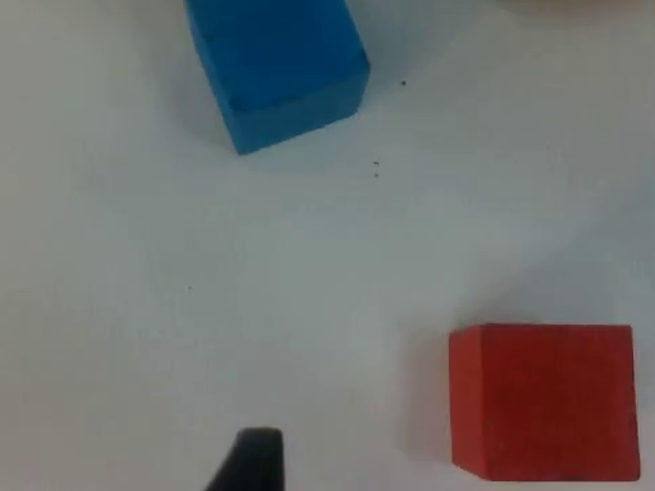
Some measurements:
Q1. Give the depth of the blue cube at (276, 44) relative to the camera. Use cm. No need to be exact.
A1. 28

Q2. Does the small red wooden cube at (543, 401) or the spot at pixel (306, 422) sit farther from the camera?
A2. spot at pixel (306, 422)

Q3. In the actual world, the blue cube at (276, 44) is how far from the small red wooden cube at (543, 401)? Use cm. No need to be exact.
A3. 14

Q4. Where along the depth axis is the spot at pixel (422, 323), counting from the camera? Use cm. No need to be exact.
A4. 32

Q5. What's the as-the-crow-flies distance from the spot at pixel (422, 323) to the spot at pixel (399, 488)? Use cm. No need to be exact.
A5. 6

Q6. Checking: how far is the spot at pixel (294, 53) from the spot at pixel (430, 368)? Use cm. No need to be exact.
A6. 13

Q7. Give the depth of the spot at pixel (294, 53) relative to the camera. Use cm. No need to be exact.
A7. 28

